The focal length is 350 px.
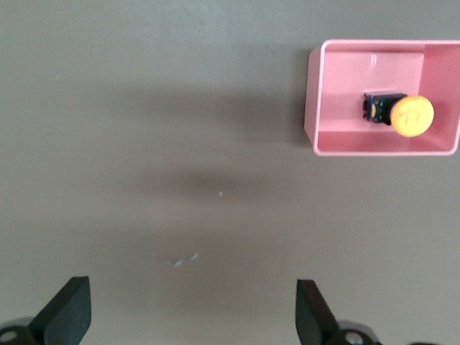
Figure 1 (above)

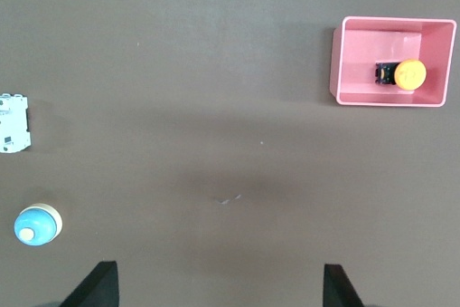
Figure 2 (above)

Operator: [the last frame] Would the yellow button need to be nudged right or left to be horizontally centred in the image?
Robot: left
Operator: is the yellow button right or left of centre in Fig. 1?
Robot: right
